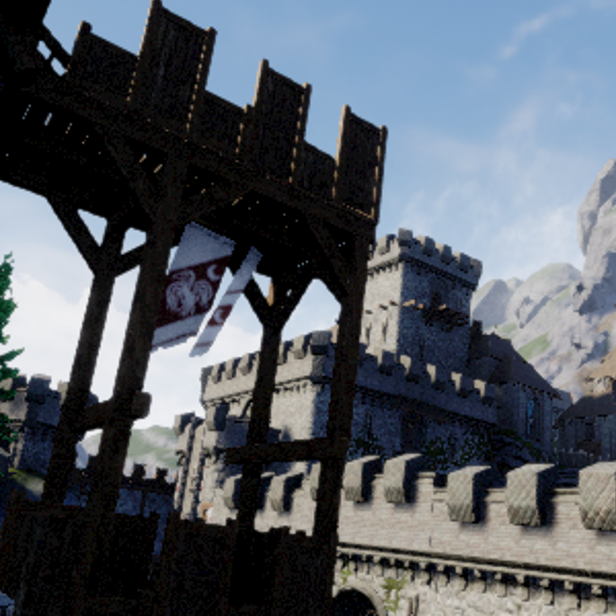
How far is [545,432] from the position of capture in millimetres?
63100

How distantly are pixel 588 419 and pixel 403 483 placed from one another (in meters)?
46.9

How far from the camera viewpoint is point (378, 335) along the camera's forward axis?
65.6m

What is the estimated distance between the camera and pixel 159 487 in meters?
57.5

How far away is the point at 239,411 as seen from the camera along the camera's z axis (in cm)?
5937

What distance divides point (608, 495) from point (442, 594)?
9.00 m

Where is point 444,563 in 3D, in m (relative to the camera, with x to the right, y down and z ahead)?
(5.50, 10.31, 25.94)

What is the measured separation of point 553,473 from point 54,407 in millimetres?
38681

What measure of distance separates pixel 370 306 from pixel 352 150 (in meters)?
55.6

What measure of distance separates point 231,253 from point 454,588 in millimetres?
18835

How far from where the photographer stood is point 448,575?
2612cm

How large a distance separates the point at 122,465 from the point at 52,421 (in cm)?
4429

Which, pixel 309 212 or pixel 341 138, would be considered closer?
pixel 309 212

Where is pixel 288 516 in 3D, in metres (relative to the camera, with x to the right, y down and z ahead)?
(-1.05, 11.64, 36.09)

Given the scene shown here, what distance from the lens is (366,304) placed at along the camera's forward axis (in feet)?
226

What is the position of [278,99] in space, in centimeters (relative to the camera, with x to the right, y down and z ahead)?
(-53, -379, 1220)

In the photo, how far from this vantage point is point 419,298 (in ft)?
216

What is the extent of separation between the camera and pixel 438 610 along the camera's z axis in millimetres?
26048

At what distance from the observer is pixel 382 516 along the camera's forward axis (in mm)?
29634
